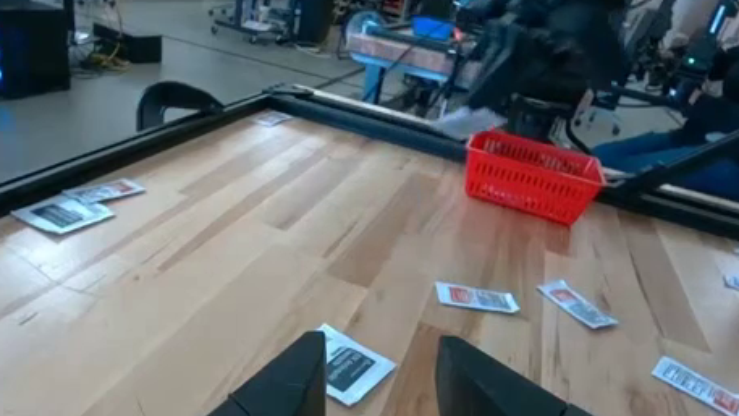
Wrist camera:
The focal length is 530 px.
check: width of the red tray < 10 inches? Yes
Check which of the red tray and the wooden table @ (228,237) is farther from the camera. The red tray
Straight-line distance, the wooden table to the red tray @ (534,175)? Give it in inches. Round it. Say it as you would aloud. Fourteen inches
